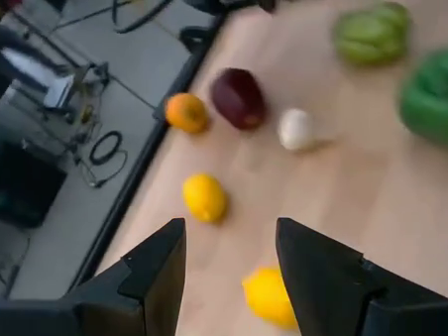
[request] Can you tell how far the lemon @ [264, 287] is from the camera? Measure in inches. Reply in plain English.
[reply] The lemon @ [264, 287] appears at a camera distance of 11.4 in.
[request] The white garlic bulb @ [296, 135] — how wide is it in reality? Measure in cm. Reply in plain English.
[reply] The true width of the white garlic bulb @ [296, 135] is 4.0 cm.
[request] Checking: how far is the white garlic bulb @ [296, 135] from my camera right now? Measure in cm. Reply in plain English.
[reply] From the viewpoint of this photo, the white garlic bulb @ [296, 135] is 36.1 cm away.
